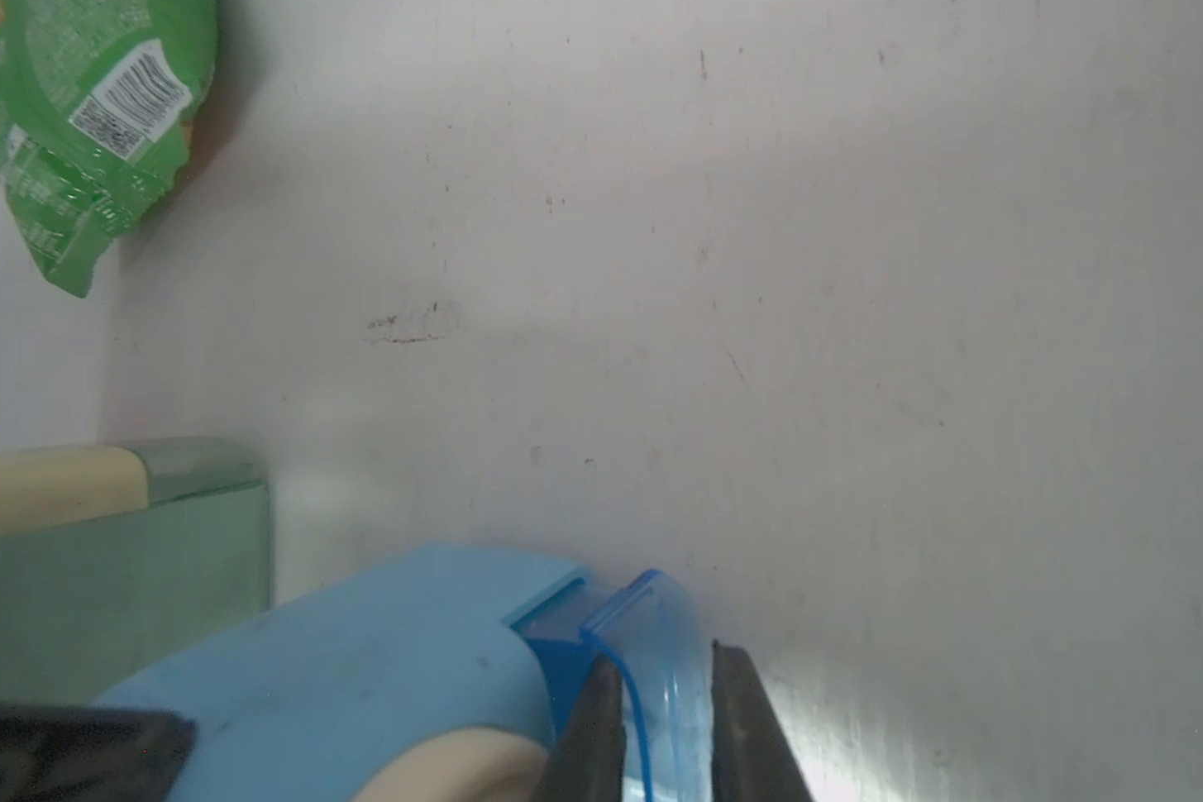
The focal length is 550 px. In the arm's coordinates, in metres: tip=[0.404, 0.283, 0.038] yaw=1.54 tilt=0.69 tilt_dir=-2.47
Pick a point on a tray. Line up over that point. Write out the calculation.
Tray: at (662, 634)
Spot straight below the gripper: (703, 619)
Offset right in the image ~ -0.005 m
Offset up in the image ~ -0.001 m
Image right, in the arm's axes = (cos(yaw), sin(yaw)) = (cos(1.54), sin(1.54)) = (0.031, 1.000)
Image up, in the arm's axes = (-sin(yaw), cos(yaw)) = (-1.000, 0.031)
Move = offset right * image right + offset up * image up = -0.005 * (0.031, 1.000) + (-0.001) * (-1.000, 0.031) = (0.001, -0.005) m
Target = tip + move = (0.404, 0.283) + (0.001, -0.005) = (0.405, 0.278) m
Length of the move = sqrt(0.001**2 + (-0.005)**2) = 0.005 m
Lined up already (within 0.02 m)? 0.005 < 0.02, so yes
